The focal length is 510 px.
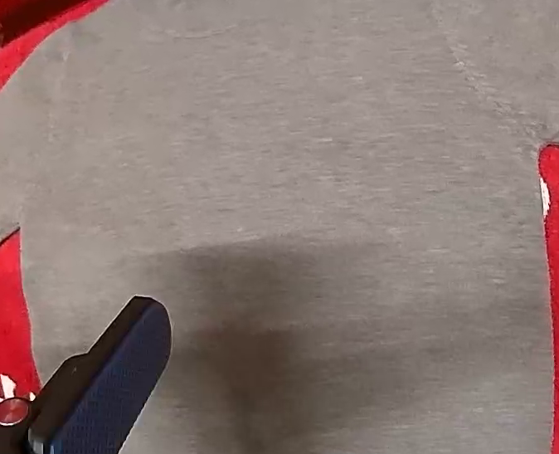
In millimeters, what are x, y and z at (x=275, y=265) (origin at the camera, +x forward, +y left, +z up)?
(349, 3, -26)

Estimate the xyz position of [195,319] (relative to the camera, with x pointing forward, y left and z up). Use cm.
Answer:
(36.4, 6.2, -6.7)

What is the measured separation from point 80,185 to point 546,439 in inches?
15.89

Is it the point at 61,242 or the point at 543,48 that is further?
the point at 61,242

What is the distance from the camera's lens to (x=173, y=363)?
369mm

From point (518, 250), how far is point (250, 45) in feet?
0.814

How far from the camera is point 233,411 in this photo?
0.355 meters

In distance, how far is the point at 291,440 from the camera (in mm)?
344

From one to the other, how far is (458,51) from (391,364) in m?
0.222

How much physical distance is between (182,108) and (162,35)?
7.5 cm

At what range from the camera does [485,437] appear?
30.7 centimetres

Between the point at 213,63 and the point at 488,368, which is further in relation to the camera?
the point at 213,63

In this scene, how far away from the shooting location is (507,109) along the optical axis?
0.314 meters

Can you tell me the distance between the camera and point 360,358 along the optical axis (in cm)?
32.9

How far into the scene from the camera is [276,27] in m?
0.374

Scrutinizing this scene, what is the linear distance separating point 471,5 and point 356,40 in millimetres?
91

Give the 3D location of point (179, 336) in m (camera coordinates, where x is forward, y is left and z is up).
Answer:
(0.368, 0.075, -0.081)

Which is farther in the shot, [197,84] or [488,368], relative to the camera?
[197,84]

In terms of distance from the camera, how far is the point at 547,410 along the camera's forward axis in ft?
0.967

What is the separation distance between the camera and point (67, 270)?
0.402m

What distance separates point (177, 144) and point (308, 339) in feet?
0.571
